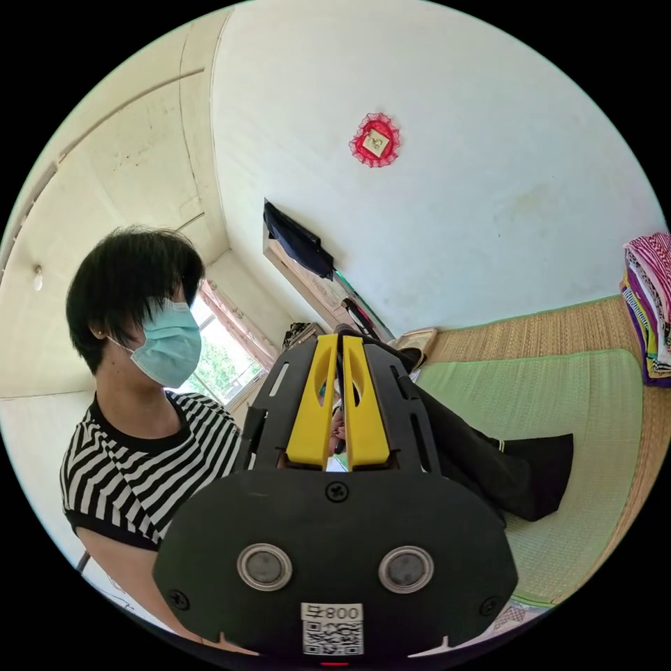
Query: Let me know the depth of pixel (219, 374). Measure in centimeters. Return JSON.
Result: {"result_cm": 309.0}
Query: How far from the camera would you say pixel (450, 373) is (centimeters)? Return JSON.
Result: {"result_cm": 71.9}
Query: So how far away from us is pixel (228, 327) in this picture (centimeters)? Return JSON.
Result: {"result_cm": 303.0}
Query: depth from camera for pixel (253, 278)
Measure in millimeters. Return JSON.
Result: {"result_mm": 3153}
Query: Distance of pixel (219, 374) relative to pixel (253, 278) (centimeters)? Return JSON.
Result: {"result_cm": 179.5}
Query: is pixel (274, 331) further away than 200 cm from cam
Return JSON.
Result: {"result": true}
